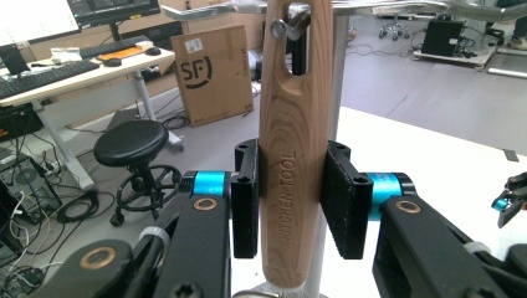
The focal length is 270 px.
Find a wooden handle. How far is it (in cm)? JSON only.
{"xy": [295, 96], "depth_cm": 8.6}
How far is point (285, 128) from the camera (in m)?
0.091
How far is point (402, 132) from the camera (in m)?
0.719
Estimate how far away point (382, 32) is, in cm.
388.8
